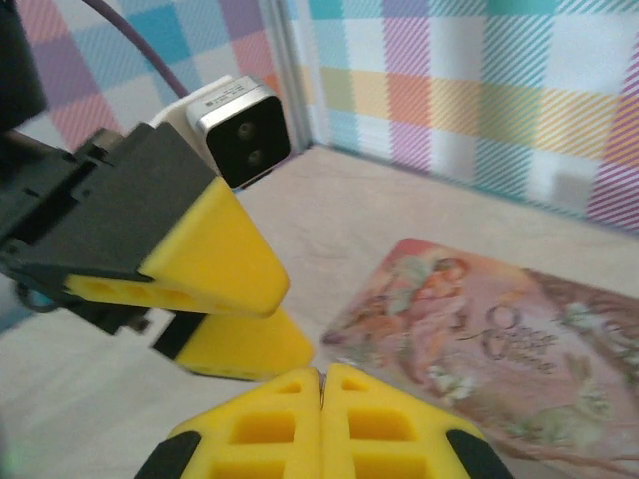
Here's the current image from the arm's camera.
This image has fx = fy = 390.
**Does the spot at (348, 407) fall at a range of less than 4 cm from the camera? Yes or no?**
no

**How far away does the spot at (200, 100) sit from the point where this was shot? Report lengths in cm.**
17.9 cm

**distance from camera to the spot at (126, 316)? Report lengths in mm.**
169 mm

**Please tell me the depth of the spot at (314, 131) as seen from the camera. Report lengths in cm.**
93.4 cm

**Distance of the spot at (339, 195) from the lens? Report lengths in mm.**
719 mm

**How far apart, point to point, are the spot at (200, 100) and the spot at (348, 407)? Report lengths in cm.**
15.5 cm

